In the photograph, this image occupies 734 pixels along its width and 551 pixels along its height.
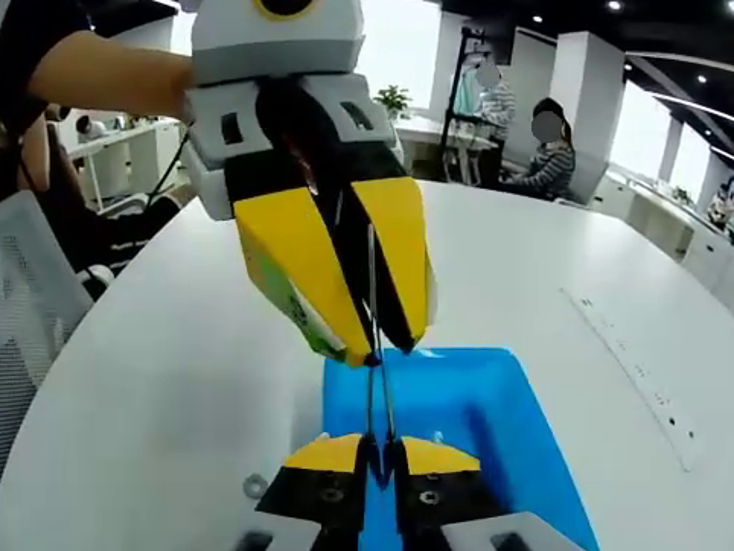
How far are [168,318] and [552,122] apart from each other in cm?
215.9

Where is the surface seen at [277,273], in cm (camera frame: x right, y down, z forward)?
(-2.1, -0.1, 7.3)

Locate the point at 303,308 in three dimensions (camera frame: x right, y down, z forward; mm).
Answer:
(-14, 7, 71)

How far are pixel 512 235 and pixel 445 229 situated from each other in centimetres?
12.9

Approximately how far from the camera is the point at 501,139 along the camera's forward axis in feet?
7.15

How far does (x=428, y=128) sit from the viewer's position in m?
2.19

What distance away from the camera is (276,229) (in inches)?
2.93

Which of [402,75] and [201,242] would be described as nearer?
[201,242]

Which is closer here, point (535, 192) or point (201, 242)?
point (201, 242)

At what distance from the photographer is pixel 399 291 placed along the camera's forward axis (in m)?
0.07

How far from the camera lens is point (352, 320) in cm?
6.8

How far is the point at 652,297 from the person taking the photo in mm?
390

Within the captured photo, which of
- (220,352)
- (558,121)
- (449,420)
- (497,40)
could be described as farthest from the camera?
(558,121)

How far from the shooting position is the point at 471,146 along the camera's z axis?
6.665ft

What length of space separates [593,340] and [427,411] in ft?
0.74

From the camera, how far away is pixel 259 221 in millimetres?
75

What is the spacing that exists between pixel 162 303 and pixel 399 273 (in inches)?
11.71

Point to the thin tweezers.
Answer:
(370,402)
